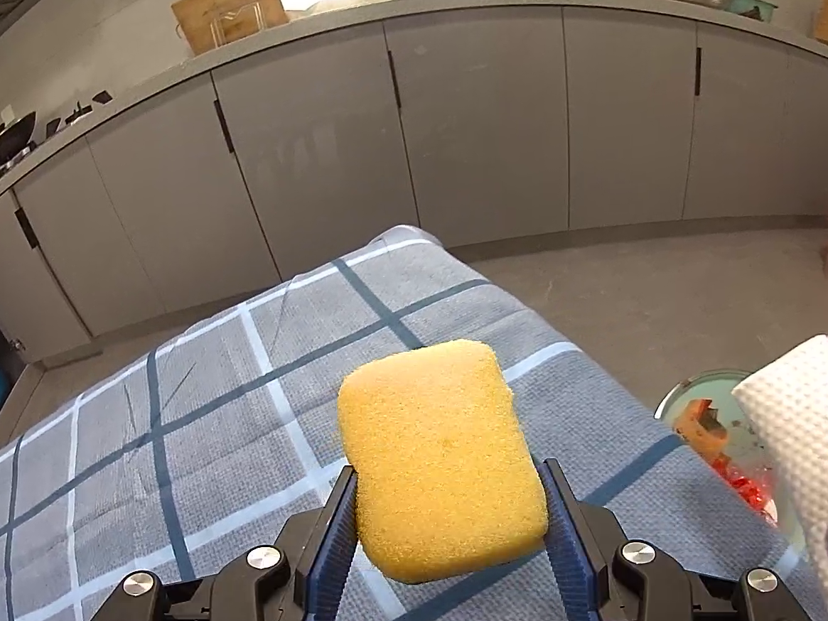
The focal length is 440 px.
camera range to the yellow sponge at column 448, row 488: 4 in
the yellow sponge at column 448, row 488 - width: 2 in
